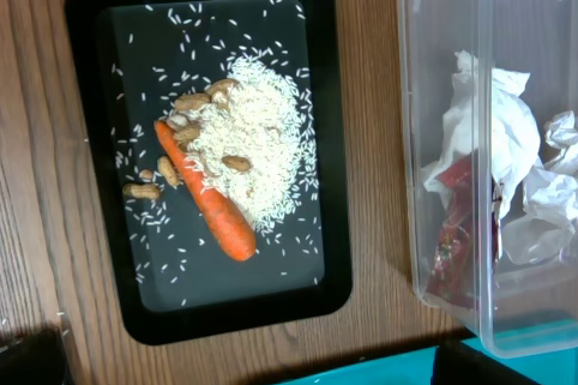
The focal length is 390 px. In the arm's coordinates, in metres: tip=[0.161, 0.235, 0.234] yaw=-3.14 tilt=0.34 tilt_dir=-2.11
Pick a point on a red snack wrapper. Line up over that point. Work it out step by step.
Red snack wrapper: pixel (459, 228)
Where the gripper would land: (196, 211)
Gap right in the picture ≈ 0.203 m
Gap up in the picture ≈ -0.009 m
Picture right, in the arm's axes = (cos(yaw), sin(yaw)) = (cos(-3.14), sin(-3.14)) = (-1.000, -0.002)
Picture up, in the arm's axes = (-sin(yaw), cos(yaw)) = (0.002, -1.000)
Move = gap right * picture right + gap up * picture up = 0.203 * (-1.000, -0.002) + (-0.009) * (0.002, -1.000) = (-0.203, 0.009) m
Goal = tip + move = (0.161, 0.235) + (-0.203, 0.009) = (-0.042, 0.244) m
Length of the move = sqrt((-0.203)^2 + 0.009^2) = 0.203 m
Lined up to begin with (within 0.02 m)? 0.203 >= 0.02, so no
